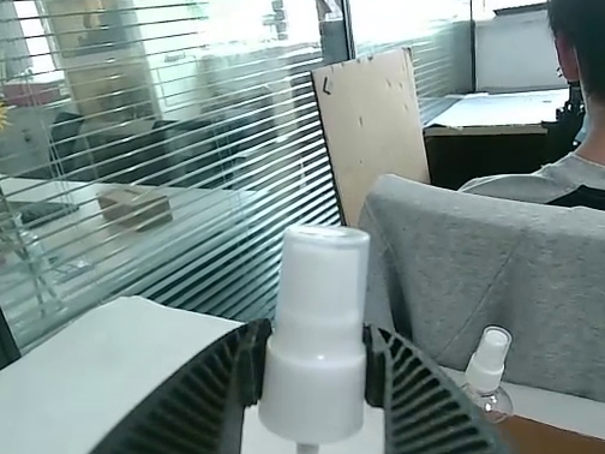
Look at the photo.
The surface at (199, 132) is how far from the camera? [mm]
1135
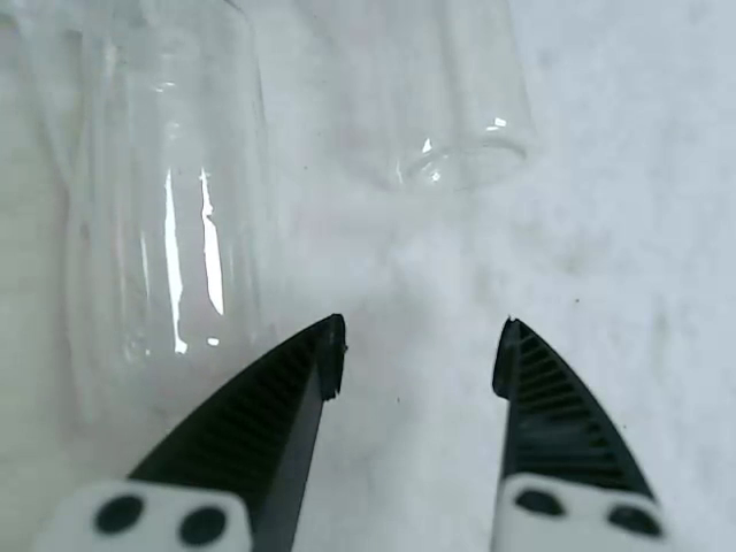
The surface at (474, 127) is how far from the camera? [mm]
179
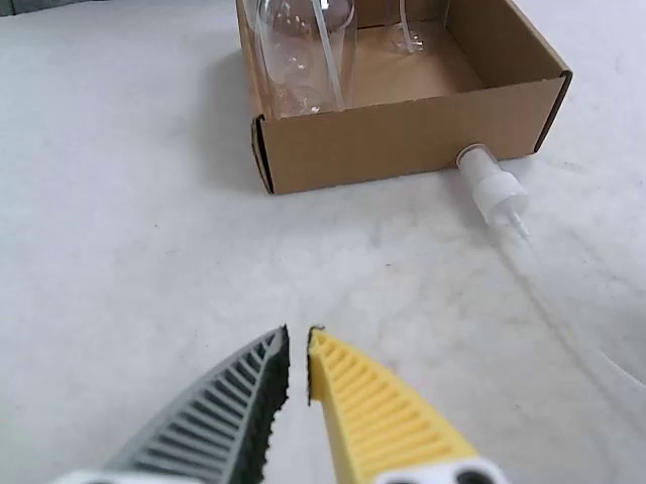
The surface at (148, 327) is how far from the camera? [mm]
213
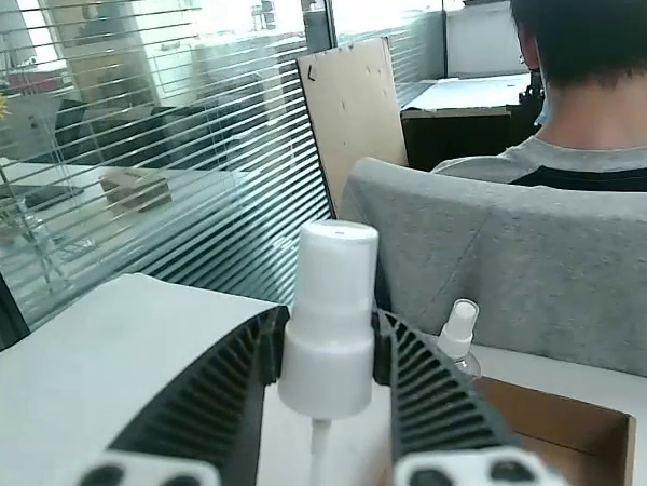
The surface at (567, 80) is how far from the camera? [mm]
516
